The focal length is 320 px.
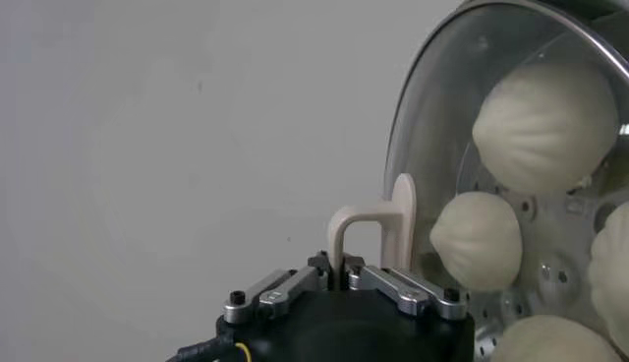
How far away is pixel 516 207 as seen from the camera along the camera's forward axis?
237 mm

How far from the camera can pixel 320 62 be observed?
47.9 cm

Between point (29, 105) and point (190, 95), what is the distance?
23.4 cm

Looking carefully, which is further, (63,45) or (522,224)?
(63,45)

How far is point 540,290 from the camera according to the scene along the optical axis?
214 mm

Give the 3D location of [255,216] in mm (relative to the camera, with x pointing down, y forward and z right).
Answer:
(51, 500, -97)

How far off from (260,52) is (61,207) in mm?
382

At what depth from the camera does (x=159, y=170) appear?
0.49m

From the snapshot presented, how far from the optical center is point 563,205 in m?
0.20

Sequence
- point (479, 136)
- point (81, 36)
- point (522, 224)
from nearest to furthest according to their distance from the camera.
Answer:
point (479, 136)
point (522, 224)
point (81, 36)

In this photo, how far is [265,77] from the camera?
18.81 inches

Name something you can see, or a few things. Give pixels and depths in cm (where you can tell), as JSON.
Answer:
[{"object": "cream lid handle", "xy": [398, 221]}, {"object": "steamer", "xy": [552, 276], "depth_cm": 20.4}, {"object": "glass lid", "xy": [432, 108]}]

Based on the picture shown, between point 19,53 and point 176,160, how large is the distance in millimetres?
265

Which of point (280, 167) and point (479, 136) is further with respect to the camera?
point (280, 167)

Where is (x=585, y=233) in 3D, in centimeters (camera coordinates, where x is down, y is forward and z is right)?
(2.8, 18.2, 15.3)

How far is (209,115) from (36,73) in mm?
254

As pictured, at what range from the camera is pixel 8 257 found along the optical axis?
1.607ft

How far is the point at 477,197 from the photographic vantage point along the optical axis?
0.817ft
